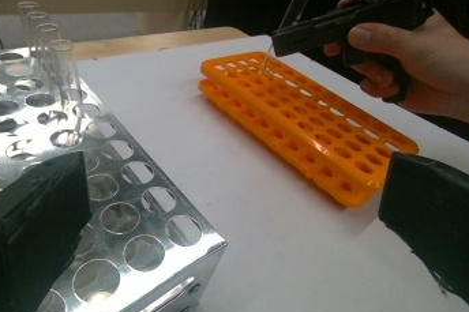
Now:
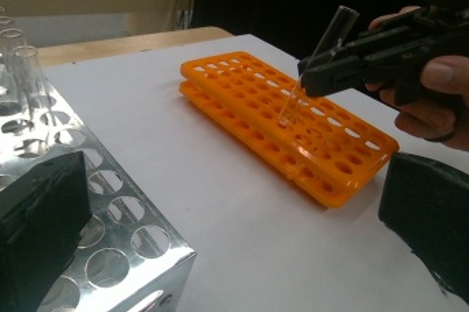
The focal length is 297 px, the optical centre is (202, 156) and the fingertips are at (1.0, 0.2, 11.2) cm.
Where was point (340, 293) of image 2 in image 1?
[359, 290]
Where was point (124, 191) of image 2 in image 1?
[156, 182]
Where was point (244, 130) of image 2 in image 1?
[263, 128]
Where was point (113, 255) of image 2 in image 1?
[144, 243]
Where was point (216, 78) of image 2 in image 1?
[235, 76]
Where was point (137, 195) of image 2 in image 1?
[168, 186]
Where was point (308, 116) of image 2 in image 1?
[328, 116]
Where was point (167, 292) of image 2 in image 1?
[196, 280]
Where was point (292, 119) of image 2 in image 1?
[311, 118]
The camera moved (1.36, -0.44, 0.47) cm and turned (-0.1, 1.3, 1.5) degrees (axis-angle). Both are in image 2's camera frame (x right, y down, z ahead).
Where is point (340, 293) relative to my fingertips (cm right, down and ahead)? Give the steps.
Same point in image 1: (359, 290)
Lens distortion: small
With the camera's turn undone = (359, 290) rotated by (0.1, -1.3, -1.5) degrees = (354, 284)
Disparity in x = 354 − 340 = 14 px
Pixels from centre = 354 − 202 = 152 px
Depth = (focal length × move right − pixels from centre × move ahead) / disparity = (297 × 1.36 − 152 × 0.47) / 14 = (403.92 − 71.44) / 14 = 332.48 / 14 = 23.7 cm
Right of the camera = (x − centre x) × depth / focal length = (340 − 202) × 23.7 / 297 = 11.0 cm
Down from the camera = (y − centre y) × depth / focal length = (293 − 156) × 23.7 / 297 = 10.9 cm
Offset = (right, down, depth) − fingertips = (11.0, 10.9, 23.7) − (1.0, 0.2, 11.2) = (10.0, 10.7, 12.5) cm
Between the fingers? no
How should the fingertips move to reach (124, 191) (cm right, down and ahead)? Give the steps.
Same point in image 1: (156, 182)
Lens distortion: small
With the camera's turn undone = (156, 182) rotated by (0.1, -1.3, -1.5) degrees = (150, 183)
Disparity in x = 150 − 124 = 26 px
Pixels from centre = 150 − 202 = -52 px
Depth = (focal length × move right − pixels from centre × move ahead) / disparity = (297 × 1.36 − (-52) × 0.47) / 26 = (403.92 − (-24.44)) / 26 = 428.36 / 26 = 16.5 cm
Right of the camera = (x − centre x) × depth / focal length = (124 − 202) × 16.5 / 297 = -4.3 cm
Down from the camera = (y − centre y) × depth / focal length = (191 − 156) × 16.5 / 297 = 1.9 cm
Offset = (right, down, depth) − fingertips = (-4.3, 1.9, 16.5) − (1.0, 0.2, 11.2) = (-5.3, 1.7, 5.3) cm
Between the fingers? no
